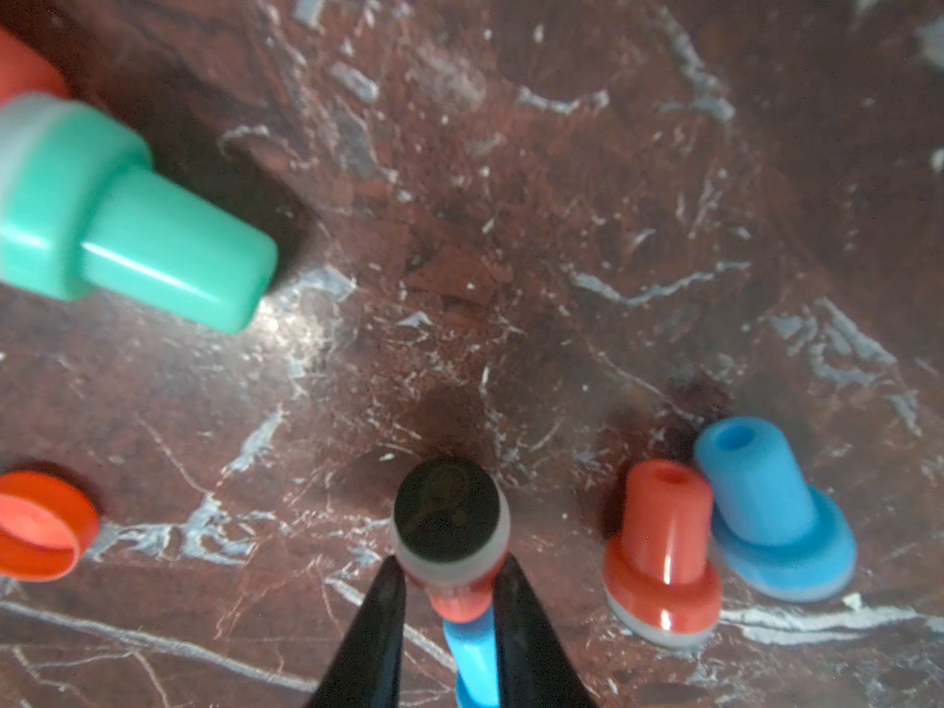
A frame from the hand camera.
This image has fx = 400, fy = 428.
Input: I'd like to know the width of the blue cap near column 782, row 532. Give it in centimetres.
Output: 2.4
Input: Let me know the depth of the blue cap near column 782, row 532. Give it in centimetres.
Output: 8.7
